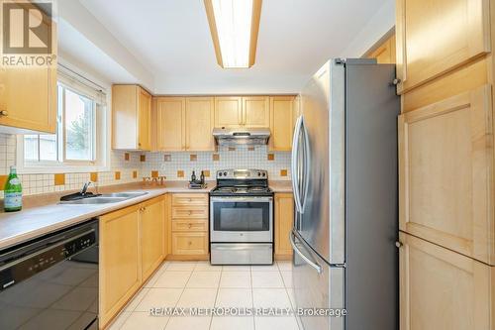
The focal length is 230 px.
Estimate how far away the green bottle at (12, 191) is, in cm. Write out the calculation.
Edge pixels: (13, 165), (13, 211)
Real size ≈ 29.0 cm
Size in pixels = 211 − 165 = 46 px
Depth = focal length × real size / size in pixels = 230 × 29.0 / 46 = 145.0 cm
